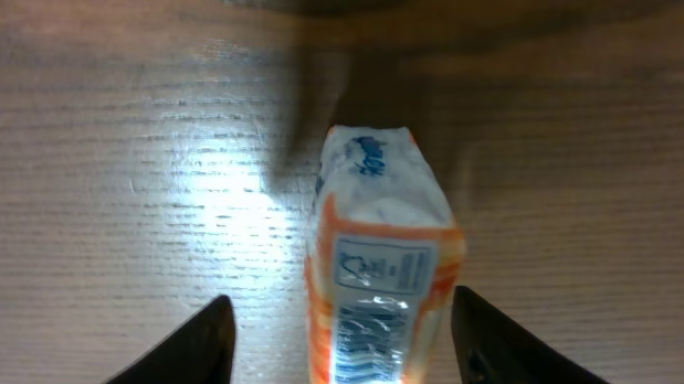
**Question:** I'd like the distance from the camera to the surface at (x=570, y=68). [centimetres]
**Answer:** 10.1cm

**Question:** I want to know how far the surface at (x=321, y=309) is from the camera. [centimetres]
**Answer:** 7.6cm

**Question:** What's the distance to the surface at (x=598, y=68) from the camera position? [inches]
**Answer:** 4.0in

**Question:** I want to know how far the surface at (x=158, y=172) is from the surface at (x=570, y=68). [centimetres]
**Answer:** 12.6cm

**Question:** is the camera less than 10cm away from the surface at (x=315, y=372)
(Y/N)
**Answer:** Y

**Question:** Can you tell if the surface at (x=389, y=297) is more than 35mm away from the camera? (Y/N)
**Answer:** Y

